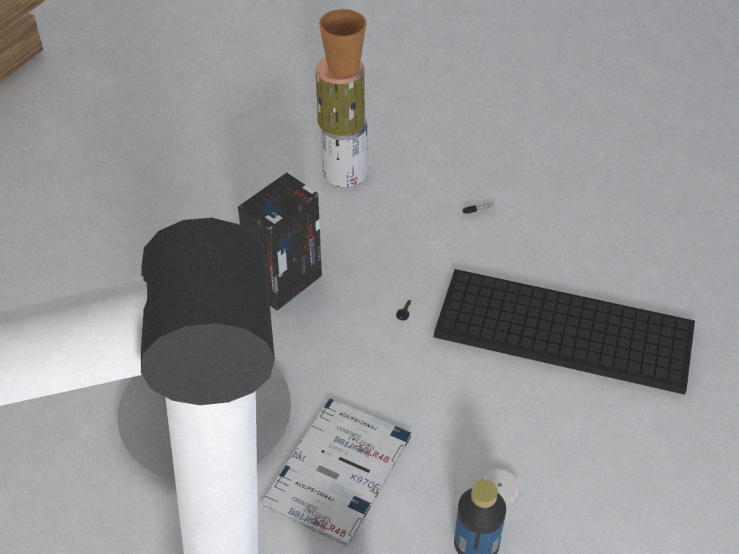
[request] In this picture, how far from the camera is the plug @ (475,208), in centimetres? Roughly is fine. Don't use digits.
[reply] one hundred seventy-four centimetres
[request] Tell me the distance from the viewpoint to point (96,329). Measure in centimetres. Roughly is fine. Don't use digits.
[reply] seventy-eight centimetres
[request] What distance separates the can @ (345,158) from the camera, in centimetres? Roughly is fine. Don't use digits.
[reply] one hundred seventy-four centimetres
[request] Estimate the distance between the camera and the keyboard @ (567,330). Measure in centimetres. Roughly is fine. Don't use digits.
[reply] one hundred fifty-seven centimetres
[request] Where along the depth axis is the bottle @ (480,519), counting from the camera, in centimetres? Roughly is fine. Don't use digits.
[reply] one hundred twenty-eight centimetres
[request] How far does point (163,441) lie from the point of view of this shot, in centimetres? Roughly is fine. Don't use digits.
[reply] one hundred forty-five centimetres
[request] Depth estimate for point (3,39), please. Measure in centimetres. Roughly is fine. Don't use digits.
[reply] one hundred ninety-two centimetres
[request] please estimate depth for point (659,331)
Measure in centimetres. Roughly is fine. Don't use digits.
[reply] one hundred fifty-seven centimetres
